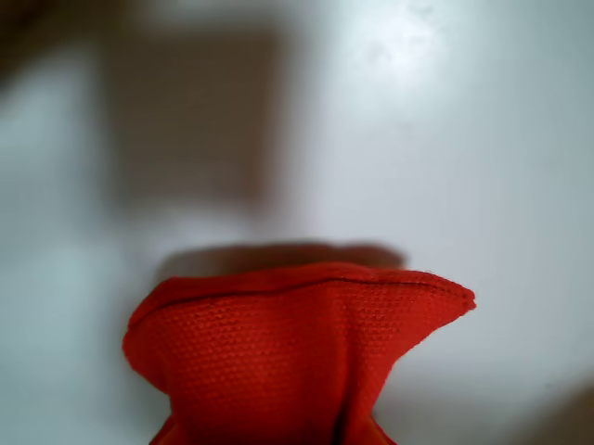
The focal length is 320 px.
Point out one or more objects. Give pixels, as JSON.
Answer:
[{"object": "red beanbag", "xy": [297, 362]}]

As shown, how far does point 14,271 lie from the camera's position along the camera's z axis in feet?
0.352

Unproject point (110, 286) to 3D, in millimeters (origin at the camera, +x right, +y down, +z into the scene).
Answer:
(-62, 20, 110)

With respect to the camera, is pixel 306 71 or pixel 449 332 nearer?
pixel 306 71

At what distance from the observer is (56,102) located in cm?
8.5

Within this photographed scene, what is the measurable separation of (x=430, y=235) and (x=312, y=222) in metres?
0.036

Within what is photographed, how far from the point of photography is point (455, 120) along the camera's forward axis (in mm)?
84

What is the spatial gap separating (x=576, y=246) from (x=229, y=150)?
0.354 feet

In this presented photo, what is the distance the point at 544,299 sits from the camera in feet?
0.354

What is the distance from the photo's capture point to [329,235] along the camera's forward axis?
0.100 metres

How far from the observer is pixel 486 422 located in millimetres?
135

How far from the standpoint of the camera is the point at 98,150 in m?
0.090

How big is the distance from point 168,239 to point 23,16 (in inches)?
2.64

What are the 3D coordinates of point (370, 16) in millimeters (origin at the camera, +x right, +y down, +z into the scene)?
(18, -49, 75)

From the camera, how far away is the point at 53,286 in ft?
0.361

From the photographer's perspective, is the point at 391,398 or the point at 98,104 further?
the point at 391,398

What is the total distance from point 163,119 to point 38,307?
0.084 meters
